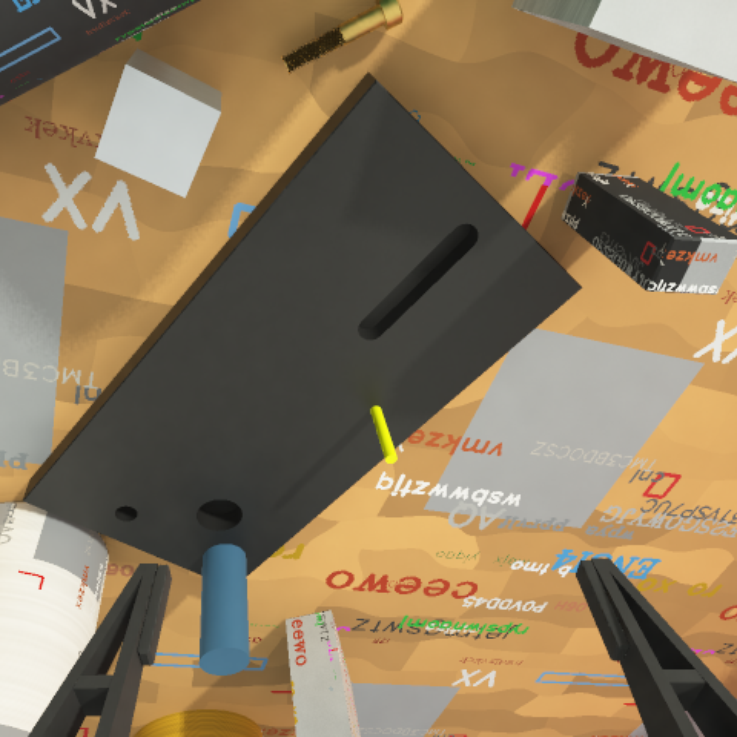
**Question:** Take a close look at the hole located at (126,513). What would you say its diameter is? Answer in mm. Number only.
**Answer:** 10

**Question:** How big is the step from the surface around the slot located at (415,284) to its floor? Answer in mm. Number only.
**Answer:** 8

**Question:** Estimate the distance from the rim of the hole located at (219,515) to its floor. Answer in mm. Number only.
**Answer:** 11

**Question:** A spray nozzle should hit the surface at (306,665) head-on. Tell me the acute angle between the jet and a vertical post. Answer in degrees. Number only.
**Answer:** 90

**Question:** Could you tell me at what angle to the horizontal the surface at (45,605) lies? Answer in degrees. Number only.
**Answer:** 90

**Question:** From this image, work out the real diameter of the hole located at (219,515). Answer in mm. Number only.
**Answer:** 21

